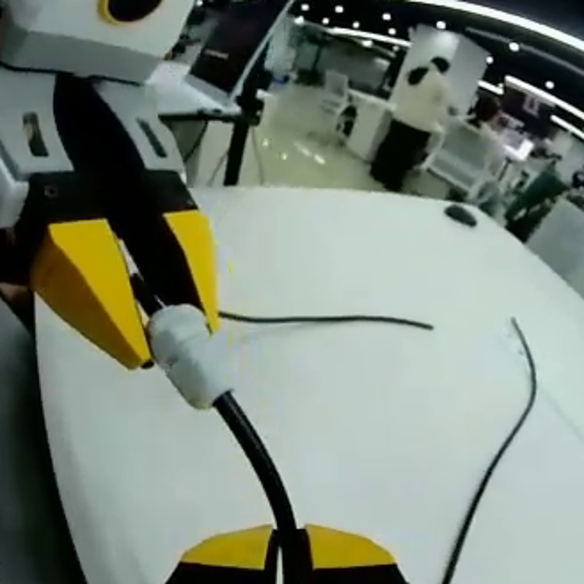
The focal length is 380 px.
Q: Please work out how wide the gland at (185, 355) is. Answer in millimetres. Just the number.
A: 18
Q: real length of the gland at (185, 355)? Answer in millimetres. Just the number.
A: 31
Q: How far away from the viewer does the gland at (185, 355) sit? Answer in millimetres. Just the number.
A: 106
